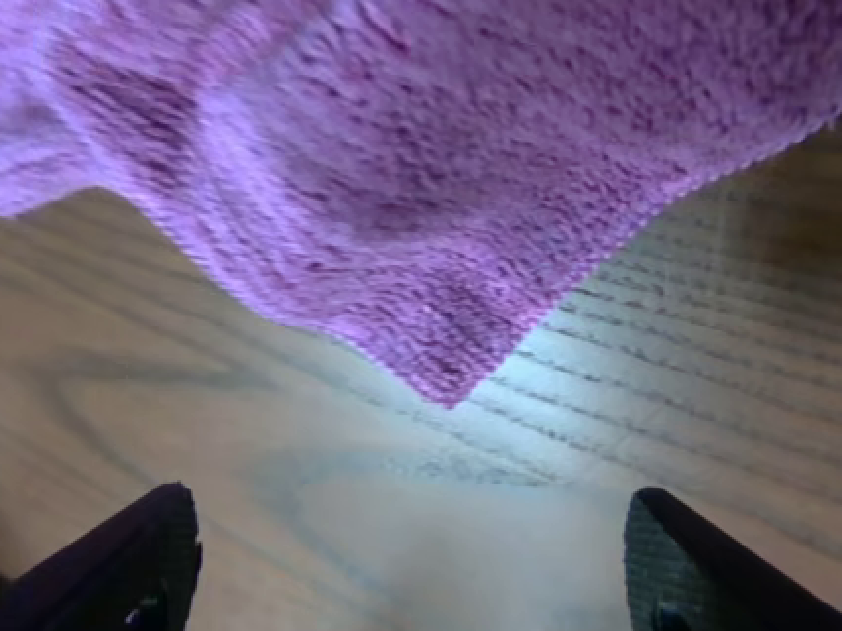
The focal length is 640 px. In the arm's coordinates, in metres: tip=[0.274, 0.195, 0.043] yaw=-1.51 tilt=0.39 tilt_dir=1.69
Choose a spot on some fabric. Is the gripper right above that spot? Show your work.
Fabric: at (447, 323)
Going straight down, the gripper lands at: (496, 365)
Offset right in the image: about -0.011 m
Offset up in the image: about 0.009 m
Image right, in the arm's axes = (cos(yaw), sin(yaw)) = (cos(-1.51), sin(-1.51)) = (0.061, -0.998)
Image up, in the arm's axes = (-sin(yaw), cos(yaw)) = (0.998, 0.061)
Move = offset right * image right + offset up * image up = -0.011 * (0.061, -0.998) + 0.009 * (0.998, 0.061) = (0.008, 0.012) m
New position = tip + move = (0.274, 0.195) + (0.008, 0.012) = (0.282, 0.207) m
Distance to move = sqrt(0.008^2 + 0.012^2) = 0.014 m
Lined up (within 0.02 m)? 0.014 < 0.02, so yes
